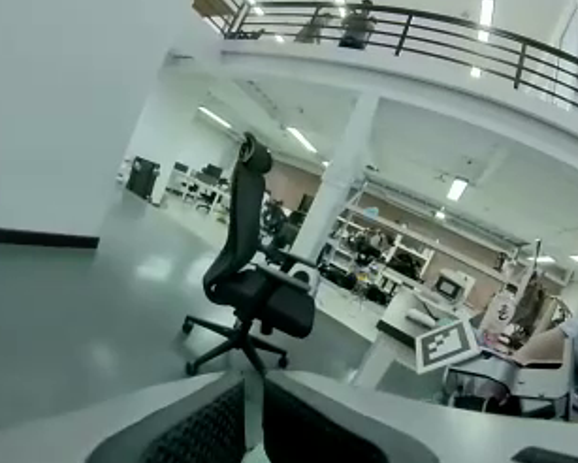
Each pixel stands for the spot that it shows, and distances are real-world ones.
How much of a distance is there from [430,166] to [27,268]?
509.0cm

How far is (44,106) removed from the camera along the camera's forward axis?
1.19 meters

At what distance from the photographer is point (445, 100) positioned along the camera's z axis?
258.6 centimetres

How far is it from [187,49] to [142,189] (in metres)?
2.61

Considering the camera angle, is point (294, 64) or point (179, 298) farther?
point (294, 64)

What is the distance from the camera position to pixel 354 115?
2930 mm

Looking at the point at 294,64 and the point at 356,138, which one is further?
the point at 294,64

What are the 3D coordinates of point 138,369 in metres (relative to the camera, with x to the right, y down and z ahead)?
(-0.640, 0.609, 1.051)

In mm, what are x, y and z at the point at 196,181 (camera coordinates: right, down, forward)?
(-1822, -1007, 5410)

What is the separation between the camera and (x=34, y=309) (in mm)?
986

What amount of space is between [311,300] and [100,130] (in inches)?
68.72

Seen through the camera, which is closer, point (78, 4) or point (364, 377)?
point (364, 377)

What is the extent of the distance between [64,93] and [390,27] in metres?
3.62

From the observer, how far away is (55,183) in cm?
143.5

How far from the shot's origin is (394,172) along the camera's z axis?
15.807ft

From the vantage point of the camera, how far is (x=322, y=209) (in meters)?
2.95

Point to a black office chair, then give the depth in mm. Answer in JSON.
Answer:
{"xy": [249, 283], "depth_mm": 1421}

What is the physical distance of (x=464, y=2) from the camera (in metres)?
4.06
